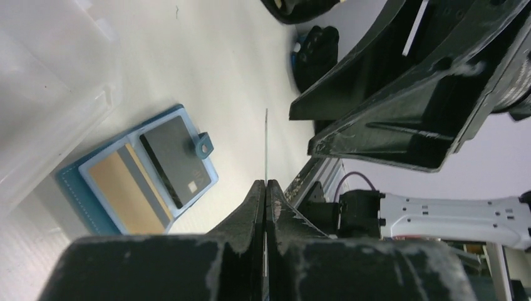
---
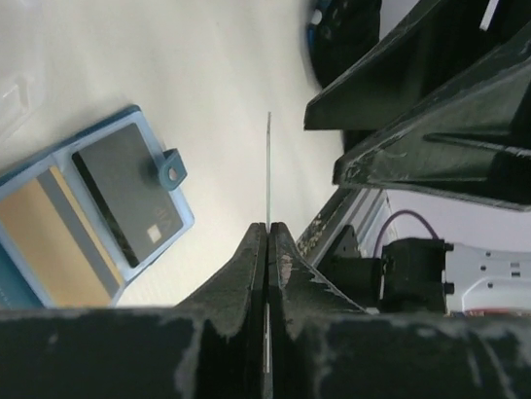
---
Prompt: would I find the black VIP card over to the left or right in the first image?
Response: left

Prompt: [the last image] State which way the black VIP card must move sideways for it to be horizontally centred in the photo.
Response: right

